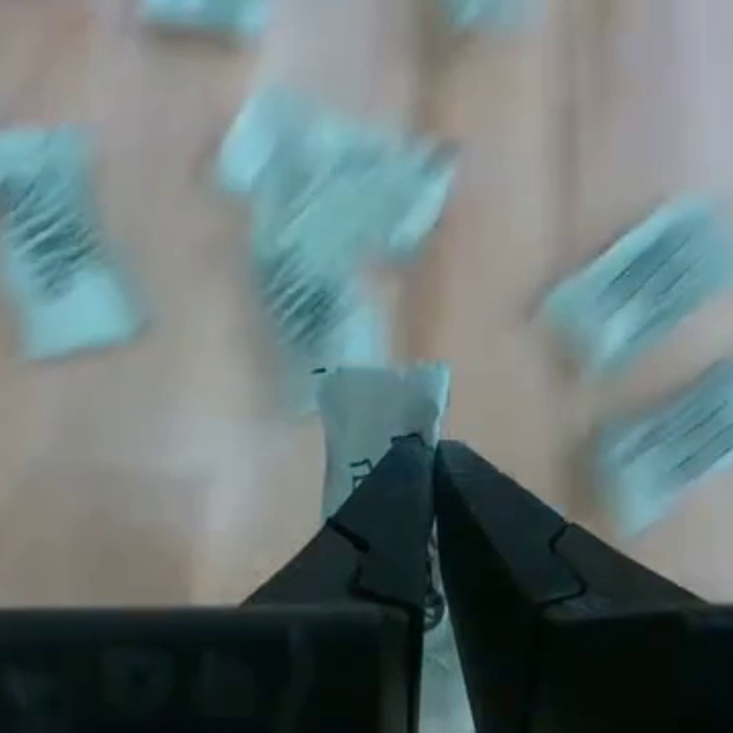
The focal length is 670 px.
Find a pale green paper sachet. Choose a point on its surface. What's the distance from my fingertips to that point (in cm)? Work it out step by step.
Where the fingertips would meet: pixel (446, 475), depth ≈ 10.9 cm
Pale green paper sachet: pixel (725, 420), depth ≈ 17.2 cm
Forward = object depth - fingertip depth = 17.2 - 10.9 = 6.3 cm
Right of the fingertips ≈ 7.9 cm
Down from the fingertips ≈ -0.3 cm
Distance = √(forward² + right² + down²) = √(6.3² + 7.9² + (-0.3)²) = 10.1 cm
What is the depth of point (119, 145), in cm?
17.2
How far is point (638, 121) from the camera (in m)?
0.20
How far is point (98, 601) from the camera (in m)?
0.15
